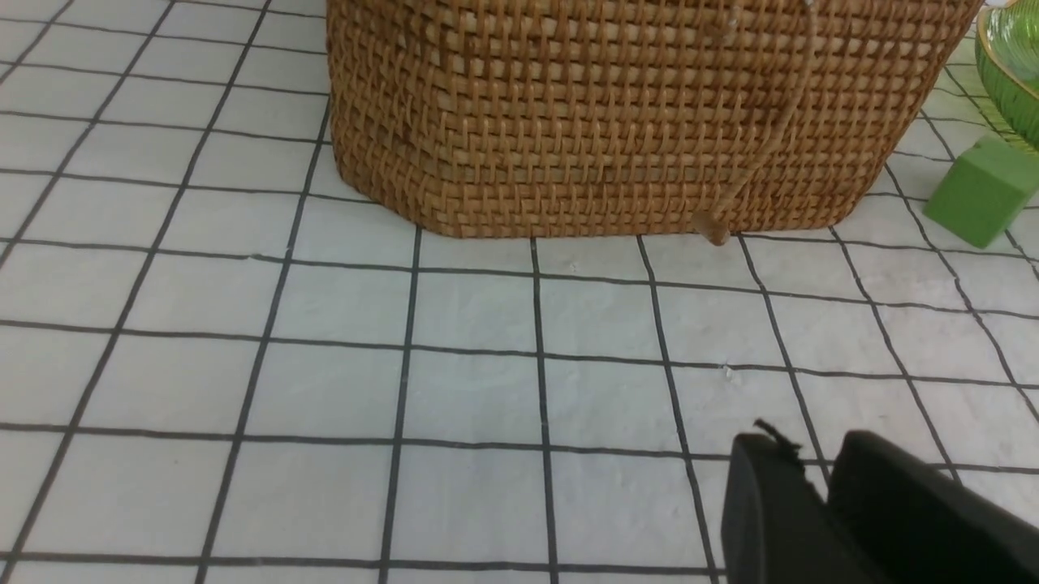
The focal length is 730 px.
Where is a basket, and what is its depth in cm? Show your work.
Location: (618, 122)
Opposite edges: (330, 121), (911, 121)
Size in pixels = 911 − 330 = 581 px
Actual size ≈ 24.6 cm
Distance = focal length × actual size ÷ size in pixels = 730 × 24.6 ÷ 581 = 30.9 cm
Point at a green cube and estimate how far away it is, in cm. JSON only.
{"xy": [982, 191], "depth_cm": 34.7}
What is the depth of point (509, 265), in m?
0.303
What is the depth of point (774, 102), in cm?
28.8
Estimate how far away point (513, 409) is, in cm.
25.4
